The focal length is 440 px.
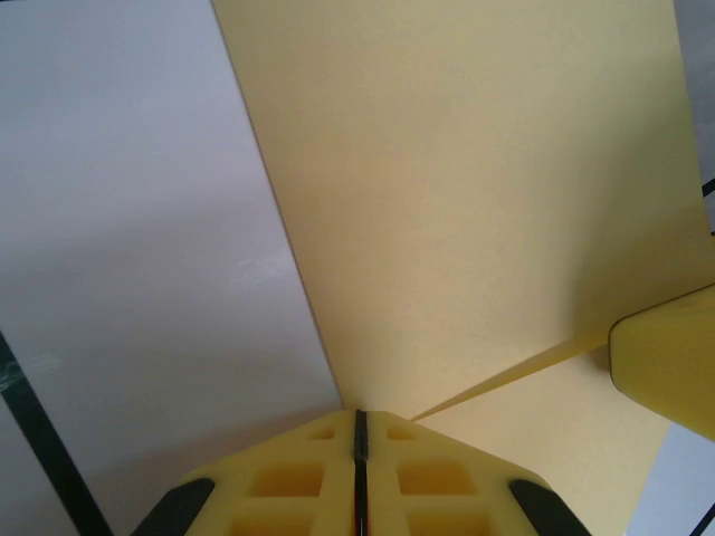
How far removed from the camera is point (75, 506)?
0.074 m

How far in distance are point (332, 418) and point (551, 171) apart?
0.293ft

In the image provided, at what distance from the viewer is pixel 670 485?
0.143 metres

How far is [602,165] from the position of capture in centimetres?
13.1

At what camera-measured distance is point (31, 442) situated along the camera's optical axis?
72 mm

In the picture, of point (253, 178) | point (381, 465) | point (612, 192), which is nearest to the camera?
point (381, 465)

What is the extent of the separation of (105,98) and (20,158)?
1.7cm

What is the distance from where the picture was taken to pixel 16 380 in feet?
0.234

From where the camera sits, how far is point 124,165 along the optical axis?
80 mm

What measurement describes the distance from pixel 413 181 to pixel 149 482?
0.270 feet

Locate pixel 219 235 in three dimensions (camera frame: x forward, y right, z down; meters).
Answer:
(0.086, -0.027, -0.007)

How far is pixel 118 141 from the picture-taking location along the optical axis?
0.080m

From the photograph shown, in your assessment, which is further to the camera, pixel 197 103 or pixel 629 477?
pixel 629 477

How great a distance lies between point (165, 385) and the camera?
81 mm

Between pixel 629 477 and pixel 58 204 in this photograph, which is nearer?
pixel 58 204

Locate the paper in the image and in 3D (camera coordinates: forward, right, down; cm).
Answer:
(469, 201), at (11.0, 2.9, -1.7)

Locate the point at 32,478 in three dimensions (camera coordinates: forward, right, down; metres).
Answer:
(0.072, -0.053, 0.034)

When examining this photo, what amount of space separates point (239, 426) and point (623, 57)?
0.152 metres
